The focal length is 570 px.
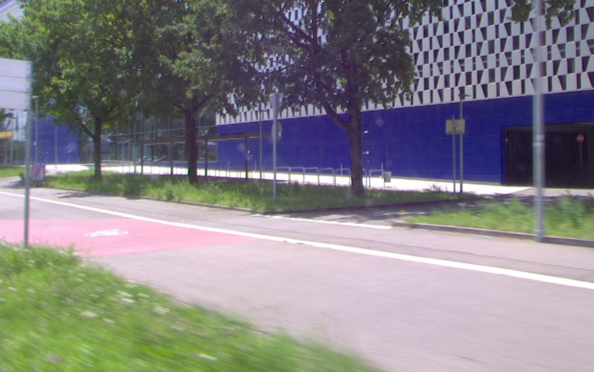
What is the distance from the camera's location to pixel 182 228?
12400 millimetres

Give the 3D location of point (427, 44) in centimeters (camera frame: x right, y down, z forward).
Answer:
(782, -808, 3324)

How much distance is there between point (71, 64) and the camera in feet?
95.0

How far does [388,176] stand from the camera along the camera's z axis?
29.1 m

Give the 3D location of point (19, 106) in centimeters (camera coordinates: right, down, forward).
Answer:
(-407, -112, 861)

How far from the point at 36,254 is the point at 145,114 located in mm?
31775

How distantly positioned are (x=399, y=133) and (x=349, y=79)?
16.4 metres

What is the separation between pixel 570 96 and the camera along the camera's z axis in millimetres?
27262

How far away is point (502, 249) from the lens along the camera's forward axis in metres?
8.51

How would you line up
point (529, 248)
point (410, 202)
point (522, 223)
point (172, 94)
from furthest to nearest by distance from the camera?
point (172, 94) > point (410, 202) > point (522, 223) > point (529, 248)

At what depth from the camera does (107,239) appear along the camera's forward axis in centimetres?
1141

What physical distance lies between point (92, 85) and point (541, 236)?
92.3 feet

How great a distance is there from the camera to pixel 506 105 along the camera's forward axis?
97.8 feet

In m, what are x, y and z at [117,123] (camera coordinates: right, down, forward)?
(-11.98, -4.03, 39.02)

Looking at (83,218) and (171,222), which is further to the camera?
(83,218)

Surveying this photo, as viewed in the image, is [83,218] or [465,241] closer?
[465,241]

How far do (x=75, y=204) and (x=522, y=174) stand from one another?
30325 millimetres

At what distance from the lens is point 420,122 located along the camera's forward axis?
3390 centimetres

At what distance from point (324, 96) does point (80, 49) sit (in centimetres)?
1122

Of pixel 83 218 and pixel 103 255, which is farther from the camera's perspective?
pixel 83 218

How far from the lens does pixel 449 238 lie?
9847 millimetres

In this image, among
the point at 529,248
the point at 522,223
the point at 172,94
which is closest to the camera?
the point at 529,248

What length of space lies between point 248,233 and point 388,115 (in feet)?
84.6
